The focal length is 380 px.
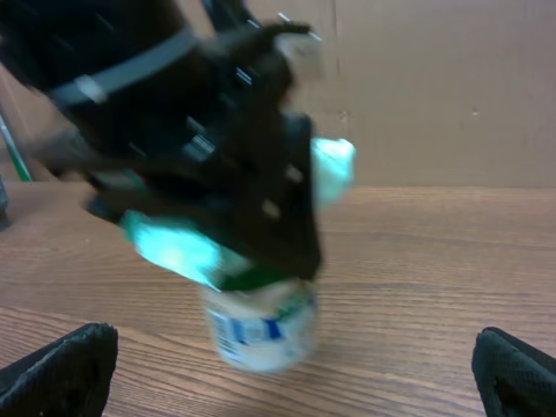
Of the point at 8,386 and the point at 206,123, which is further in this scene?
the point at 206,123

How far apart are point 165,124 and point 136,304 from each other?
0.354 meters

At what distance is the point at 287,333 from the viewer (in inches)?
8.73

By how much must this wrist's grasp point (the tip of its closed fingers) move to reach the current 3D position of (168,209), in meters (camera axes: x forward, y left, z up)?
(0.042, 0.043, 0.034)

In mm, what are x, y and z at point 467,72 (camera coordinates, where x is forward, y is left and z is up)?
(510, -265, 191)

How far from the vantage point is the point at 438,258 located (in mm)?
424

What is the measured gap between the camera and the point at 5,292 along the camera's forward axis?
49.8cm

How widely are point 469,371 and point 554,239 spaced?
23.6 cm

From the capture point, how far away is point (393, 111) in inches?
22.52

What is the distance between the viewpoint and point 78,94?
0.392 ft

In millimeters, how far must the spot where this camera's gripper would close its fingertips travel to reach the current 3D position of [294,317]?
133

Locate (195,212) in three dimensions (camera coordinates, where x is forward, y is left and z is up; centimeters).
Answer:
(13.0, 2.8, -0.1)

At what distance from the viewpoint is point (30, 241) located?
627mm

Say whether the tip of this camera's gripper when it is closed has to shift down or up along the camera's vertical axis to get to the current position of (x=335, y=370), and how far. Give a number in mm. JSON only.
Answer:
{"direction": "down", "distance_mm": 100}

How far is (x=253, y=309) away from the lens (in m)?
0.209

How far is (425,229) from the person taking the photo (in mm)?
481

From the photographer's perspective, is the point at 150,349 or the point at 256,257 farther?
the point at 150,349

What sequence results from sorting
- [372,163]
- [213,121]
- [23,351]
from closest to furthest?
[213,121] → [23,351] → [372,163]

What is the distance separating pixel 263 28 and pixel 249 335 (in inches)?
6.44

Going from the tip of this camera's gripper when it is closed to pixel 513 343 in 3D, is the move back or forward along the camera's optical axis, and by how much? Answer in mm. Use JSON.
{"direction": "back", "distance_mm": 17}

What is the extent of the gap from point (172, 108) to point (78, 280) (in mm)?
447

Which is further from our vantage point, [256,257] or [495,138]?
[495,138]

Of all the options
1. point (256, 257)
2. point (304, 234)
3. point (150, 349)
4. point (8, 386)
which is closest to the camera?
point (8, 386)

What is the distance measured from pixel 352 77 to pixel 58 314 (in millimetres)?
506

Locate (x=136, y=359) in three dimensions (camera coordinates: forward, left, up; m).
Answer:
(0.356, 0.132, -0.141)

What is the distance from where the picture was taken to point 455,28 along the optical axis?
492 mm

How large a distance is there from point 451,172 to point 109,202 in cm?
54.3
